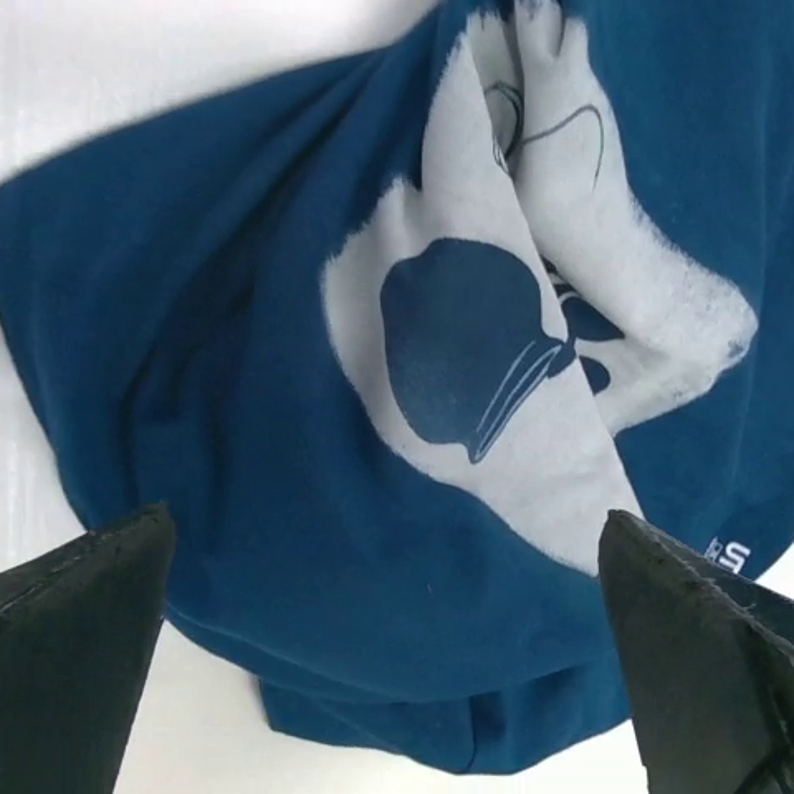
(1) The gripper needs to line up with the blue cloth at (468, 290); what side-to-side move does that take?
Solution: right by 1.0 in
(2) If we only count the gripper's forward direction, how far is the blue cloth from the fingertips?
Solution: around 3.0 in
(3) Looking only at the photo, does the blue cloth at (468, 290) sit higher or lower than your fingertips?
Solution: higher
